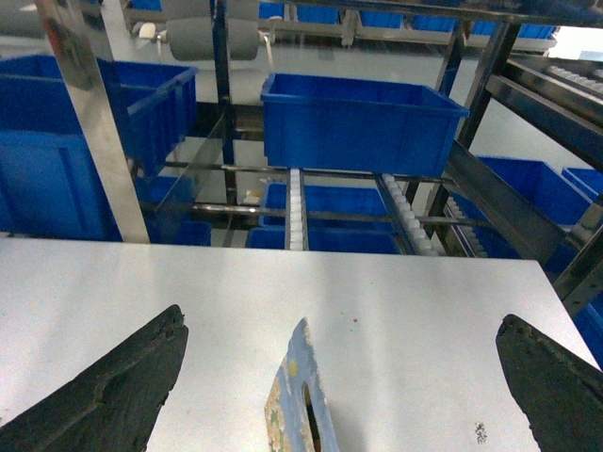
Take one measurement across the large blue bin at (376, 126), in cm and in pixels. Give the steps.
Real size ≈ 43.7 cm
Endpoints: (264, 118), (455, 133)
Size in the image = √((455 − 264)² + (133 − 118)²) = 192 px
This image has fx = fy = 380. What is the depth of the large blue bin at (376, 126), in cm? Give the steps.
Distance = focal length × real size ÷ size in the image = 380 × 43.7 ÷ 192 = 86.5 cm
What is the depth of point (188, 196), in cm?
76.2
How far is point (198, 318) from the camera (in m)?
0.430
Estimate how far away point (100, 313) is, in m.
0.427
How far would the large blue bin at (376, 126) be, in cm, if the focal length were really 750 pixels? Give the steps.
Distance = focal length × real size ÷ size in the image = 750 × 43.7 ÷ 192 = 170.7 cm
